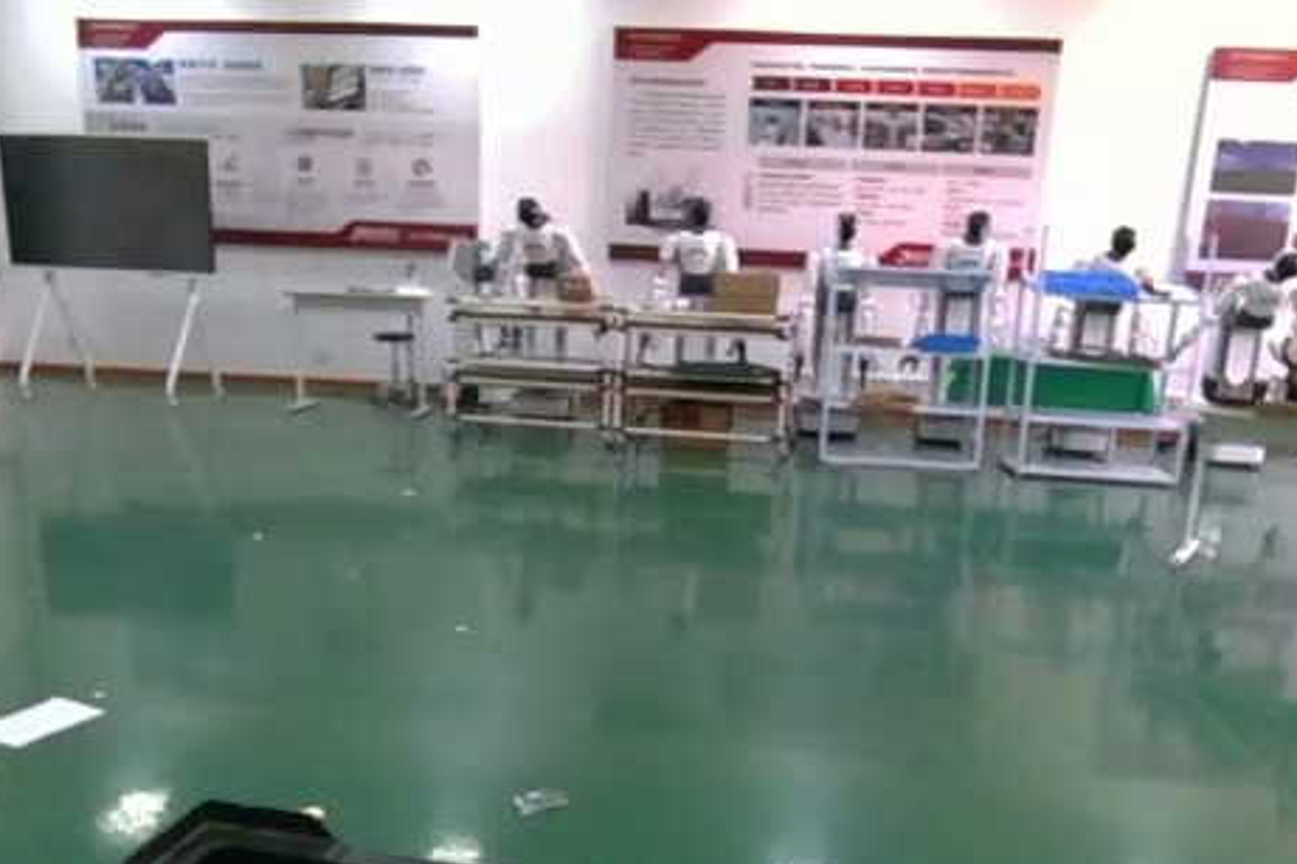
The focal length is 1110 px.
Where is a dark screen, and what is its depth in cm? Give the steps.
Pixel: (105, 204)
Edge pixels: (5, 201), (213, 207)
Apparent size = √((213 - 5)² + (207 - 201)²) = 208 px
Real size ≈ 150.7 cm
Depth = focal length · real size / apparent size = 1110 · 150.7 / 208 = 804.2 cm
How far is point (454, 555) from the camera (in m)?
4.47
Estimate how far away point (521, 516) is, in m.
5.21
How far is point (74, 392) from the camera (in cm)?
803.7
